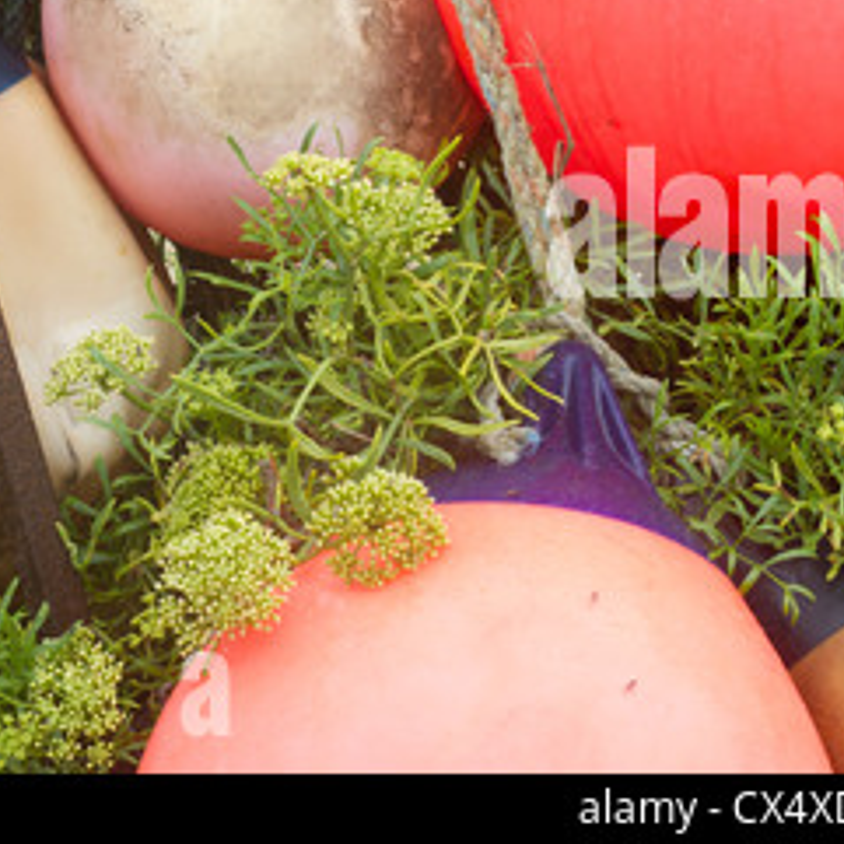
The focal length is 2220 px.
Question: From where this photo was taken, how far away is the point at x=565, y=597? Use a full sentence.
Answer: The camera's distance to the point at x=565, y=597 comes out to 1.009 m.

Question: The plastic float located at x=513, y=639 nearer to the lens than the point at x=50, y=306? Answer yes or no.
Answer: Yes.

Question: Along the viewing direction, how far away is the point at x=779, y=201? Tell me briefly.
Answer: The point at x=779, y=201 sits 1.142 m from the camera.

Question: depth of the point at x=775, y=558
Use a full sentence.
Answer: The camera sees the point at x=775, y=558 at a depth of 1.095 m.

